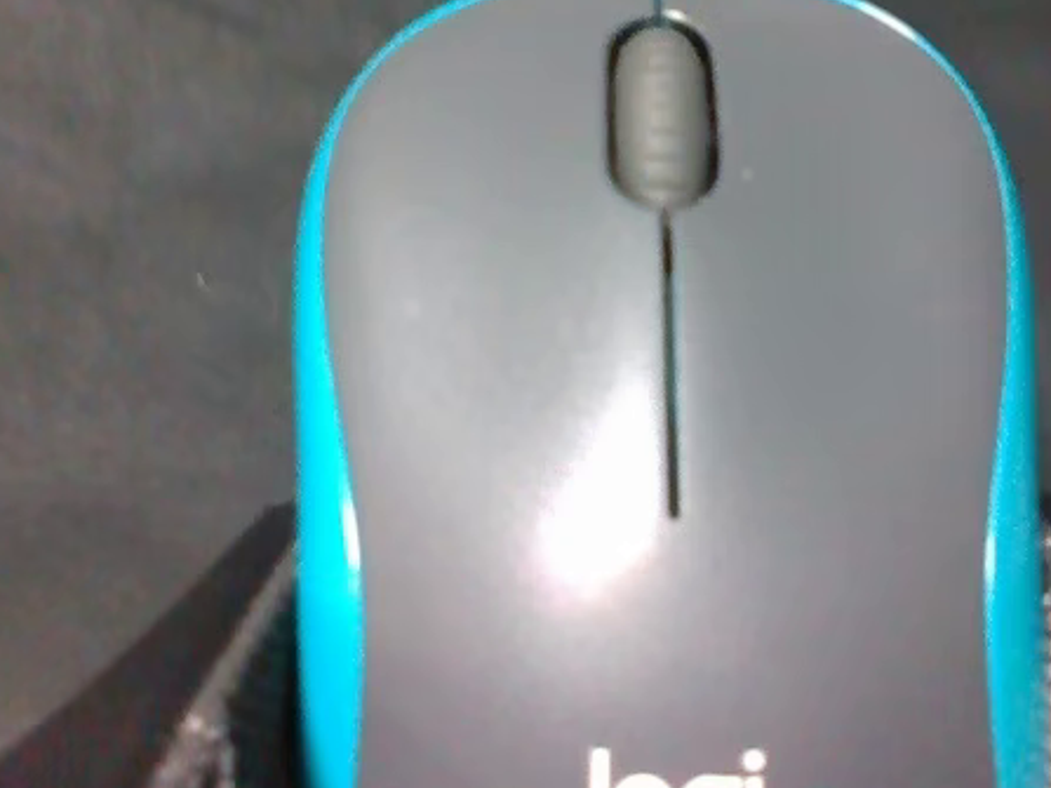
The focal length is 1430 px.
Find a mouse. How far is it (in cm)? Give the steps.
Pixel: (666, 323)
Edge pixels: (295, 379), (1033, 379)
Size in pixels = 1033 − 295 = 738 px
Real size ≈ 5.5 cm
Depth = focal length × real size / size in pixels = 1430 × 5.5 / 738 = 10.7 cm
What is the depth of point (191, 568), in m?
0.109
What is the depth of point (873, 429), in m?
0.101
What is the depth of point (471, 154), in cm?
11.0
